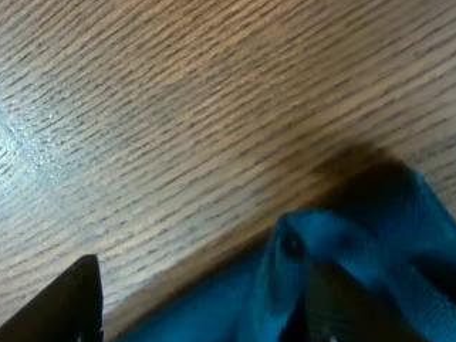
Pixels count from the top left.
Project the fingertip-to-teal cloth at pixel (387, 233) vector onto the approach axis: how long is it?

0.8 inches

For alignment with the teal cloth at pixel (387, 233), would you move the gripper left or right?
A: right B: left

A

